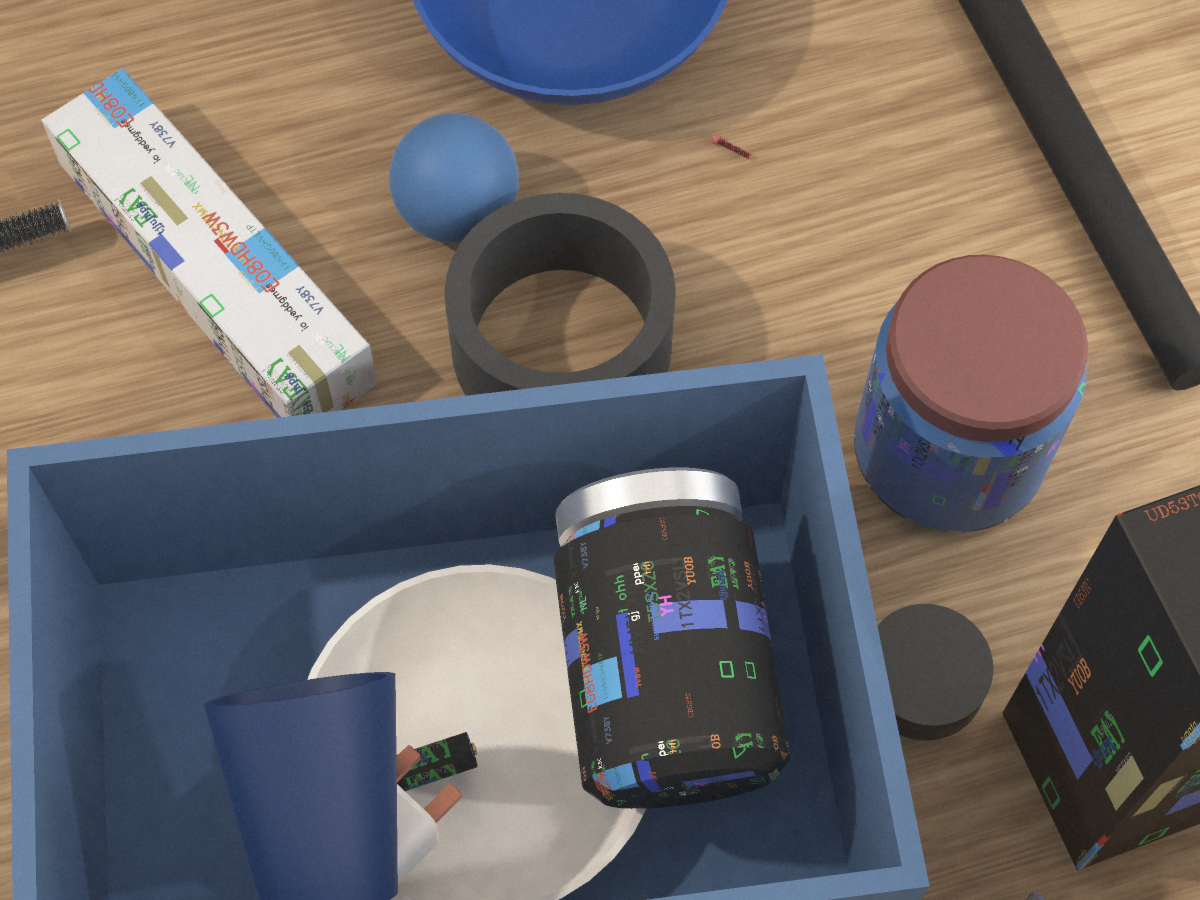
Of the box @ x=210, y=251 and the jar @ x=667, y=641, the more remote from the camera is the box.
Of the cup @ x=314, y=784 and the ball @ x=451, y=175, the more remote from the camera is the ball.
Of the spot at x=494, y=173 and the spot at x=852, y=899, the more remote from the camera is the spot at x=494, y=173.
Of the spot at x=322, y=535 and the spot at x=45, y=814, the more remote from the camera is the spot at x=322, y=535.
